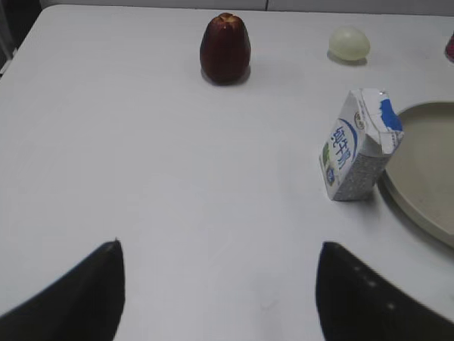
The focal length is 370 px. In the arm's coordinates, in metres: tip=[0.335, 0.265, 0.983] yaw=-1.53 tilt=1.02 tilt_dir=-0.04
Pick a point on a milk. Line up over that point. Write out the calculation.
Milk: at (360, 143)
Spot straight below the gripper: below the picture
Offset right in the picture ~ 0.154 m
Offset up in the picture ~ 0.192 m
Picture right, in the arm's axes = (cos(yaw), sin(yaw)) = (cos(-1.53), sin(-1.53)) = (0.041, -0.999)
Picture up, in the arm's axes = (-sin(yaw), cos(yaw)) = (0.999, 0.041)
Move = offset right * picture right + offset up * picture up = 0.154 * (0.041, -0.999) + 0.192 * (0.999, 0.041) = (0.198, -0.146) m
Goal = tip + move = (0.335, 0.265) + (0.198, -0.146) = (0.533, 0.119) m
Distance to move = sqrt(0.198**2 + (-0.146)**2) = 0.246 m
Lined up before the move (within 0.02 m)? 0.246 >= 0.02, so no
